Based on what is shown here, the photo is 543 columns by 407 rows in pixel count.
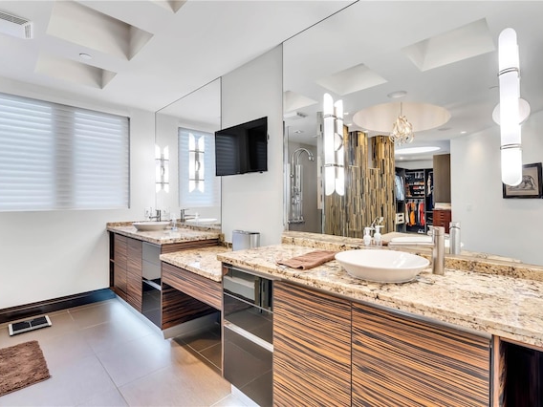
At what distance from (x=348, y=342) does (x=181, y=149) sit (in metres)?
3.10

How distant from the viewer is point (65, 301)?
11.2 feet

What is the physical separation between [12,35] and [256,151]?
82.8 inches

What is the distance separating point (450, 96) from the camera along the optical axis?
55.2 inches

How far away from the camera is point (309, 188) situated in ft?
7.15

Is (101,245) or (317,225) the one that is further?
(101,245)

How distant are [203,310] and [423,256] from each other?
2168 mm

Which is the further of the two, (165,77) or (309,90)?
(165,77)

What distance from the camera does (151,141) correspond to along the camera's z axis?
4042 millimetres

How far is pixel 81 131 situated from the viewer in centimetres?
352

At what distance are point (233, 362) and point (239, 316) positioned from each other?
331 mm

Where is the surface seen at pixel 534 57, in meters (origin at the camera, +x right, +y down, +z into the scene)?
(1.16, -0.64, 1.17)

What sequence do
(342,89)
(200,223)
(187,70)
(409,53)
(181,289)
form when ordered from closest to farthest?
(409,53), (342,89), (181,289), (187,70), (200,223)

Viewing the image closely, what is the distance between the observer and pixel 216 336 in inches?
106

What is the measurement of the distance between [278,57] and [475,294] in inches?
84.3

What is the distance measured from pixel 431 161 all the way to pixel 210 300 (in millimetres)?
1691

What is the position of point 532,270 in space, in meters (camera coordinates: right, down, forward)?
(1.17, 0.30, 1.19)

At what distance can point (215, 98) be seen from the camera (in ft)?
9.81

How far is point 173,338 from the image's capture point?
263 centimetres

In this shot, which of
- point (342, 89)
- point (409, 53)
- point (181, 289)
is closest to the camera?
point (409, 53)

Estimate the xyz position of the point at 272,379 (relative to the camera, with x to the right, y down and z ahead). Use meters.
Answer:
(0.01, 0.96, 1.50)

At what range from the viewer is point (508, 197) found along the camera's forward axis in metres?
1.25

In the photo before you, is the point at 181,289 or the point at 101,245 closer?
the point at 181,289
